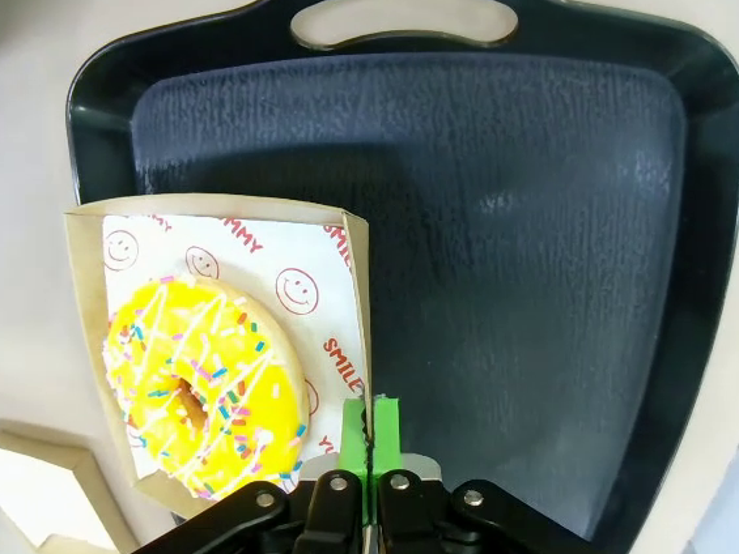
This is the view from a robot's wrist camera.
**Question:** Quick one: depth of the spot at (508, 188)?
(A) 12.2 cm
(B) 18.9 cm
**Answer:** B

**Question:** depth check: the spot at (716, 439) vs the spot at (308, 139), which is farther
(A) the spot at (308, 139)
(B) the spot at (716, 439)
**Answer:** B

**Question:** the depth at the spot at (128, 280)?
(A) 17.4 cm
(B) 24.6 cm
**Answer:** A

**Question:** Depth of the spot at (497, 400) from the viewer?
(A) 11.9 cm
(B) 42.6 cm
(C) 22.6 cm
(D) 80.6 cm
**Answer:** C

